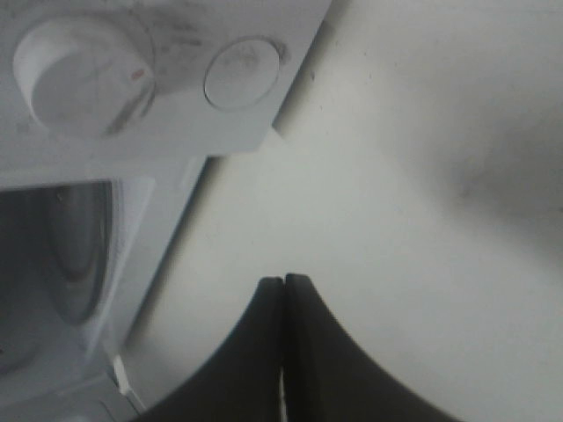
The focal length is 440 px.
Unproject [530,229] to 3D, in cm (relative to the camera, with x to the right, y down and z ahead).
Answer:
(8.3, 1.2, 14.8)

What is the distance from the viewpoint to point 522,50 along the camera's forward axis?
144 mm

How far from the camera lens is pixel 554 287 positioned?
144 millimetres

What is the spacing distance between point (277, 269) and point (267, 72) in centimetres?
11.5

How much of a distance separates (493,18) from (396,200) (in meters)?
0.076

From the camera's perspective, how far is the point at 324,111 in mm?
213

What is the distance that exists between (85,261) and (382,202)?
23.0 centimetres

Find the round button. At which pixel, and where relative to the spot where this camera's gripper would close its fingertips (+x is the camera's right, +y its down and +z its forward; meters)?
[242, 72], offset (-0.016, -0.081, 0.060)

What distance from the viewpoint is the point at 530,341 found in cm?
15.2

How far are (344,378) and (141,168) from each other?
149 mm

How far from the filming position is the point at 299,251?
0.776ft

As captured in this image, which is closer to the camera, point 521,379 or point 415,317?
point 521,379

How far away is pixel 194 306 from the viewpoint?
0.329 m

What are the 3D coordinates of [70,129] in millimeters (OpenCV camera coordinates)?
(-66, -20, 139)

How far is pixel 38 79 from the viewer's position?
0.403 ft

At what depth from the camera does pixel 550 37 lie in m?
0.137

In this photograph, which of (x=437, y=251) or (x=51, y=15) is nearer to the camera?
(x=51, y=15)

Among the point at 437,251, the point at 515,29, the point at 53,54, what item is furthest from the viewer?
the point at 437,251
